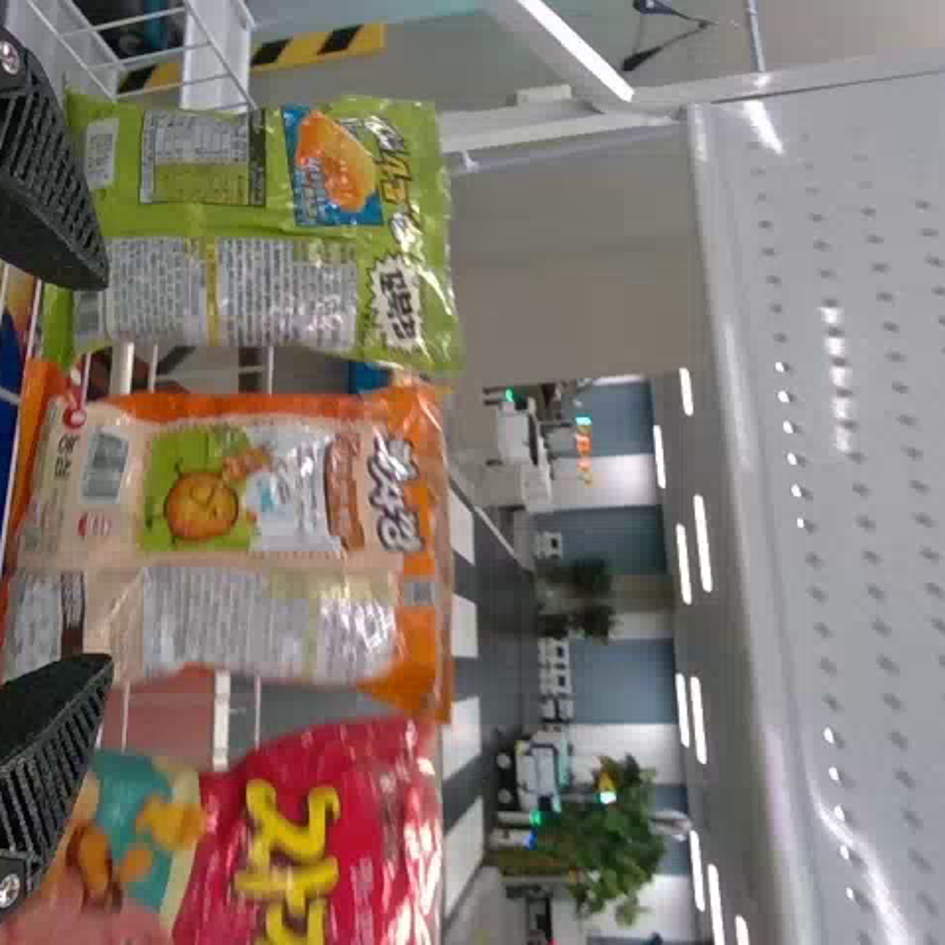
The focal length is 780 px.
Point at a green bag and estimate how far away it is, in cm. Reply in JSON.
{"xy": [288, 225], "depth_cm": 40.1}
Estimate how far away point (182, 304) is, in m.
0.390
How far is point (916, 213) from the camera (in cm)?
38.6
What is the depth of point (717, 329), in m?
0.395
